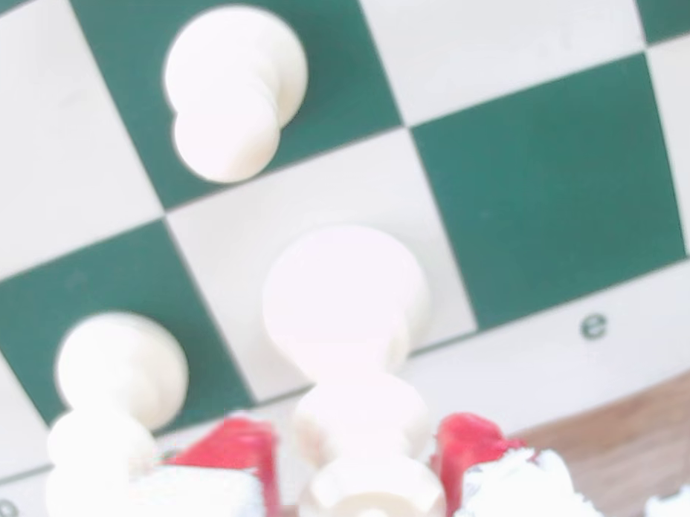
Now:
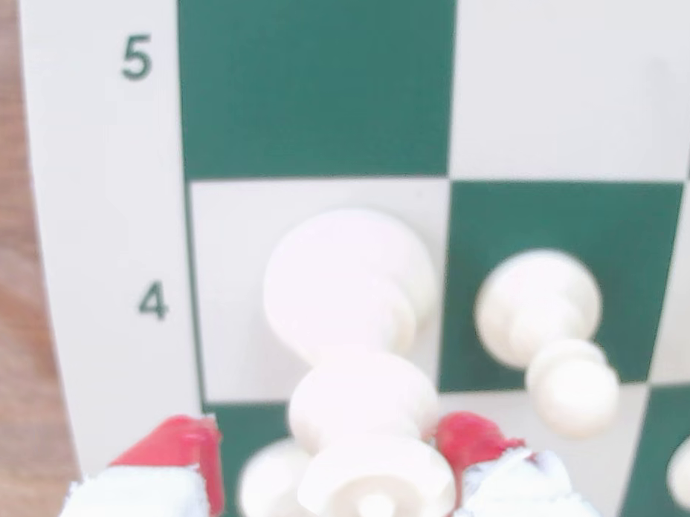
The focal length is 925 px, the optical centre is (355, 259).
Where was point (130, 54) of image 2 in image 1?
out of view
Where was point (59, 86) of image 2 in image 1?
out of view
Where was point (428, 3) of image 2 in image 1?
out of view
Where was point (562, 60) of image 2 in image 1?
out of view
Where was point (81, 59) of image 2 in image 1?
out of view
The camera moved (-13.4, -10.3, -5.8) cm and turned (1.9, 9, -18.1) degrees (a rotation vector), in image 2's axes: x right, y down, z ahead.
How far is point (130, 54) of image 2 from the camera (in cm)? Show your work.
Match in image 1: out of view, so can't triangulate
Depth by eye ≈ 12.0 cm
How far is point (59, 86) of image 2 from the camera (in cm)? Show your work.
Match in image 1: out of view, so can't triangulate
Depth by eye ≈ 12.1 cm
